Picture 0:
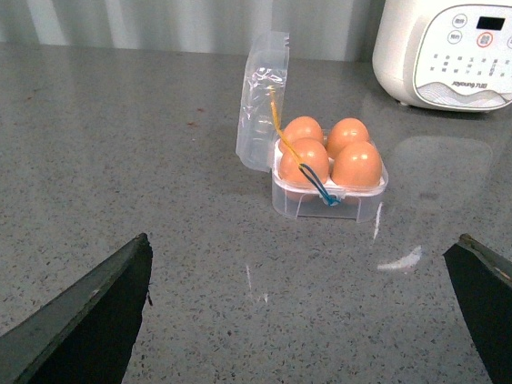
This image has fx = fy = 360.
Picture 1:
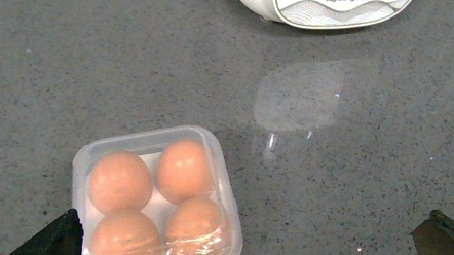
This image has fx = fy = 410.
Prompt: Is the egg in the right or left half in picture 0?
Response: right

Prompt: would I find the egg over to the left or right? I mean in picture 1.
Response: left

